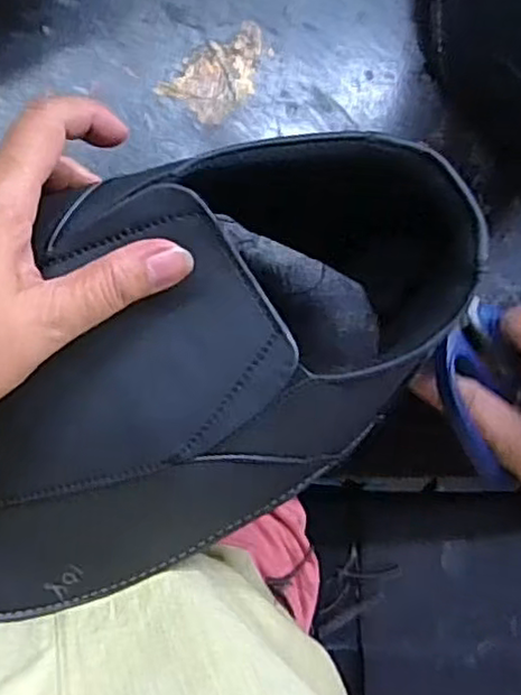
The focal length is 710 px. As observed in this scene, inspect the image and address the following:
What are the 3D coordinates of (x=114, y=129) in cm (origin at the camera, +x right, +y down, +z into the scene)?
(-6.2, -8.9, 28.8)

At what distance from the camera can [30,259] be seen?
257 mm

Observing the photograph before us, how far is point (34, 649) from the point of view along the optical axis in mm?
271

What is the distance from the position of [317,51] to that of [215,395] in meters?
0.22

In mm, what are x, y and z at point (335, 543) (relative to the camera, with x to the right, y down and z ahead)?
(59, 169, 621)

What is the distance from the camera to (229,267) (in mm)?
277

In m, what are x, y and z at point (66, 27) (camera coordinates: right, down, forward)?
(-0.101, -0.162, 0.355)

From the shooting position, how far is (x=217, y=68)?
0.38 m

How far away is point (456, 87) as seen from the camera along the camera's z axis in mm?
408

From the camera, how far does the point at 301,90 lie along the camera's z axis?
390 mm

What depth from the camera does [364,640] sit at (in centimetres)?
61.9

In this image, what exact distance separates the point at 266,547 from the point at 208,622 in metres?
0.20

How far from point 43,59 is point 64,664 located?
28.4 cm

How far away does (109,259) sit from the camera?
10.05 inches

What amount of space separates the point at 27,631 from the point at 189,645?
7.0 cm

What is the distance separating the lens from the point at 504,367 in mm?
386

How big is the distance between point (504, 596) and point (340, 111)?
1.494 ft
